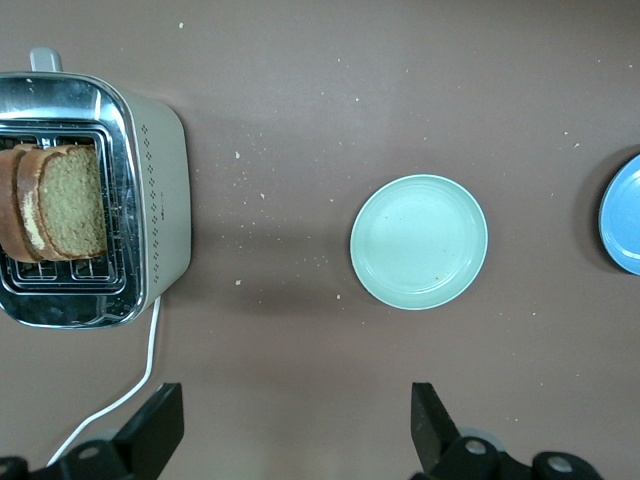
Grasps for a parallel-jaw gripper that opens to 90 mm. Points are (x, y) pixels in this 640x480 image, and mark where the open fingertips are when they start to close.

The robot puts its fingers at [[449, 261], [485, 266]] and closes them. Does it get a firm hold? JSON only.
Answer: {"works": true}

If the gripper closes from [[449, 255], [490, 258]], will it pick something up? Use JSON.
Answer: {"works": true}

